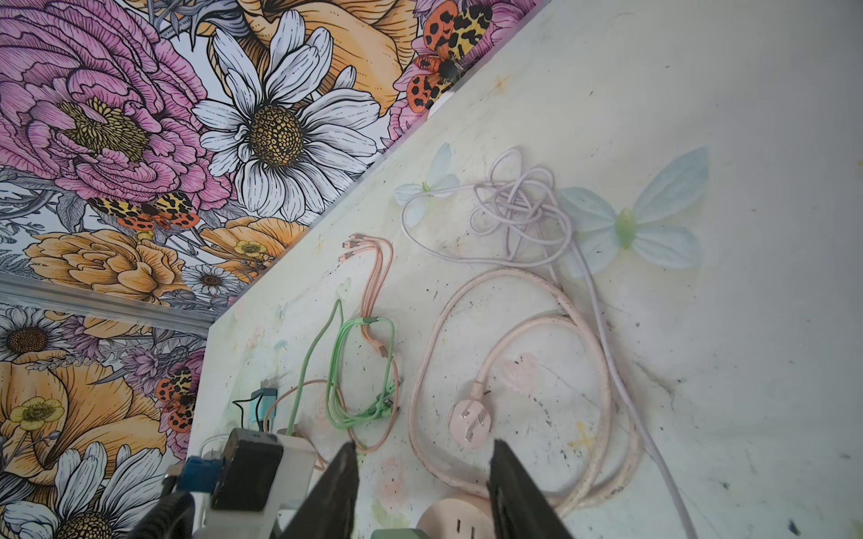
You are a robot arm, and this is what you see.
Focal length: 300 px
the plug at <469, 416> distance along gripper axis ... 0.12 metres
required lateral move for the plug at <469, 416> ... right
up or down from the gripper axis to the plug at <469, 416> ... down
